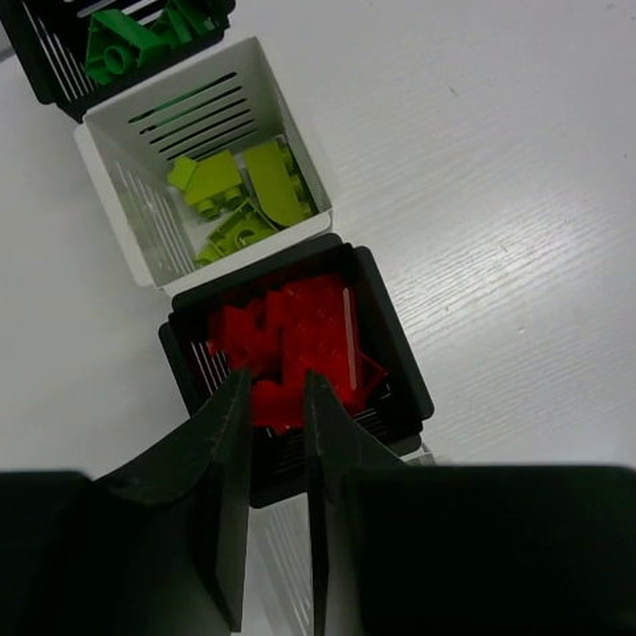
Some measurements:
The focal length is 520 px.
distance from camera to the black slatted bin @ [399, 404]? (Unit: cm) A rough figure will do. The black slatted bin @ [399, 404] sits about 21 centimeters away.
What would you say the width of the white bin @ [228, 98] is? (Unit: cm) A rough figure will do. That'd be about 8 centimeters.
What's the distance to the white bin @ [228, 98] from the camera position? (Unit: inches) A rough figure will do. I'd say 9 inches.
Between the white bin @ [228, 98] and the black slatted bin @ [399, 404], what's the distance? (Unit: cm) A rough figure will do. 16 centimeters
